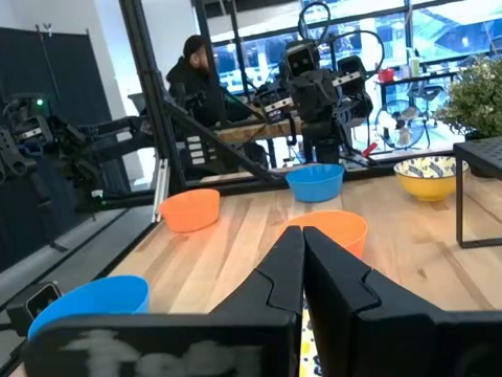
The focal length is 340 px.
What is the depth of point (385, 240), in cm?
48.5
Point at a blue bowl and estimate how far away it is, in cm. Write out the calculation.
Pixel: (321, 187)
Endpoints: (288, 183), (341, 183)
Size in pixels = 341 − 288 = 53 px
Actual size ≈ 10.3 cm
Distance from the camera = focal length × actual size ÷ size in pixels = 340 × 10.3 ÷ 53 = 66.1 cm
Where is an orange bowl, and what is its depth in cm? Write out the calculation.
Pixel: (181, 216)
Endpoints: (166, 219), (219, 201)
Size in pixels = √((219 − 166)² + (219 − 201)²) = 56 px
Actual size ≈ 10.2 cm
Distance from the camera = focal length × actual size ÷ size in pixels = 340 × 10.2 ÷ 56 = 61.9 cm
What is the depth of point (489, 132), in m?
0.58
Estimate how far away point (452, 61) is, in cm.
385.6
